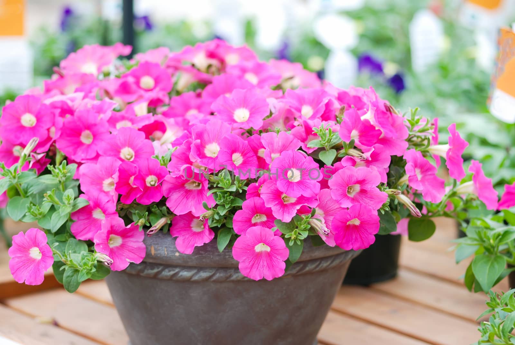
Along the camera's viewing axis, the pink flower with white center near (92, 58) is 38.0 in out.
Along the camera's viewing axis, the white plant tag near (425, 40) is 59.7 in out.
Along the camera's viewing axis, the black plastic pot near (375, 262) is 41.7 in out.
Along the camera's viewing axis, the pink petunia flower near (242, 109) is 31.8 in out.
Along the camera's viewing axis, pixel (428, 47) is 60.1 in out.
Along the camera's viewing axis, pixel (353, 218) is 29.7 in out.
